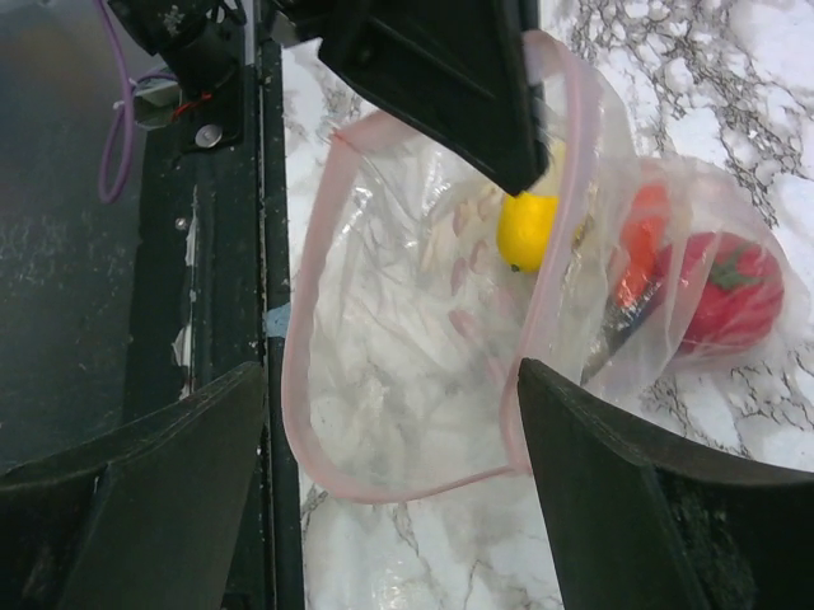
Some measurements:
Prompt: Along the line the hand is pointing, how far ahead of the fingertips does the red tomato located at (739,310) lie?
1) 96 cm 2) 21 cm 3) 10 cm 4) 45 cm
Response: 3

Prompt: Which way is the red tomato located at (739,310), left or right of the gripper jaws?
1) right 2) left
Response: 1

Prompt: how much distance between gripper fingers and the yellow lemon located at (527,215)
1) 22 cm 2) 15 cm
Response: 1

